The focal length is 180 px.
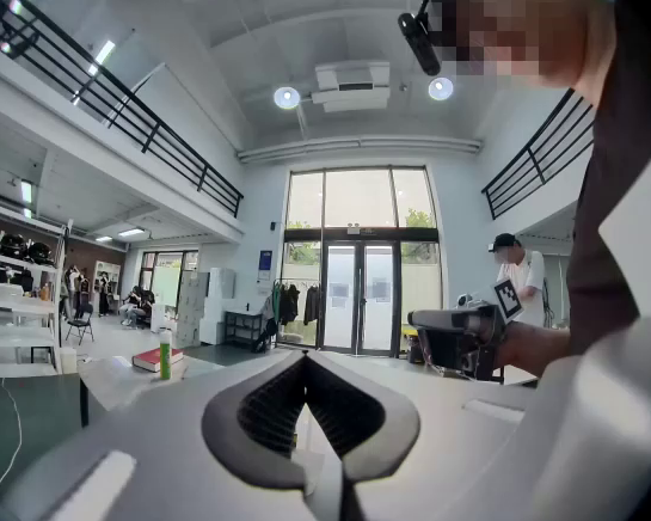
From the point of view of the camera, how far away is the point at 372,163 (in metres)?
4.103

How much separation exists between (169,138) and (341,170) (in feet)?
12.324

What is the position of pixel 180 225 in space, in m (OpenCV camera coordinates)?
(-3.302, -0.835, 3.347)

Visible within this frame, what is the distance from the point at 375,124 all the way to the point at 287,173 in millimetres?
2547

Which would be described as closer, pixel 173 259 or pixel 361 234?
pixel 361 234

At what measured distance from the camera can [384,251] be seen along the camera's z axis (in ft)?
12.370

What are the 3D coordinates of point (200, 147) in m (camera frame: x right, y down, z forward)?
(-2.473, -2.330, 2.778)

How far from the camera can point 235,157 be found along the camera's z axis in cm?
395.3

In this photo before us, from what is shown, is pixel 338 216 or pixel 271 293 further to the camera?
pixel 338 216

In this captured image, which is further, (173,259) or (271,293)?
(173,259)

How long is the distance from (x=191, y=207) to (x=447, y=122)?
617.2 centimetres

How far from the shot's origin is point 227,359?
2.540m

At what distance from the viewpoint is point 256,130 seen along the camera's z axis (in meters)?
4.240

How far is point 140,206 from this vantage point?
7.387 feet

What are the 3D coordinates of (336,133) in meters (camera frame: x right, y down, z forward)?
(0.332, -3.143, 3.953)

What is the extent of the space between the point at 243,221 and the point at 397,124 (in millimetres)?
4519

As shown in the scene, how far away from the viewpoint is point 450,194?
3533 millimetres

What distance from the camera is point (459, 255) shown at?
3282 mm

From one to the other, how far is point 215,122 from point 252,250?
122.71 inches

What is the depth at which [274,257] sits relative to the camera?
3.751 metres

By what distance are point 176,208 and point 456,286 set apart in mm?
5145
